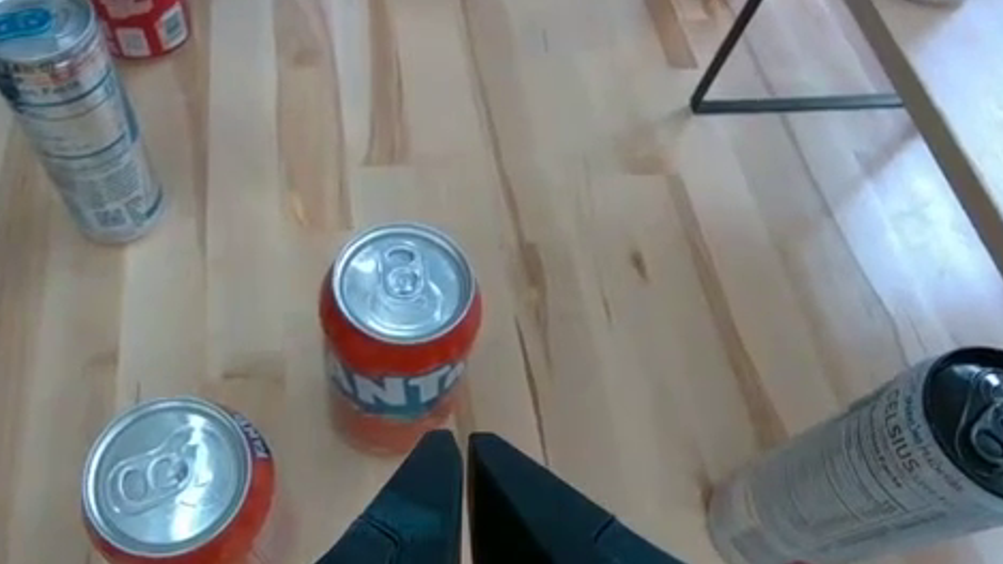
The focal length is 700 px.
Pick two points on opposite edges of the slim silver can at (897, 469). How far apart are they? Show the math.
Actual span ≈ 5.9 cm
Endpoints: (878, 390), (916, 546)
Span in pixels = √((916 - 878)² + (546 - 390)²) = 161 px
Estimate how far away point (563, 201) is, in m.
0.443
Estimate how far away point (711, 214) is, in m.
0.447
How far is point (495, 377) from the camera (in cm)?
38.5
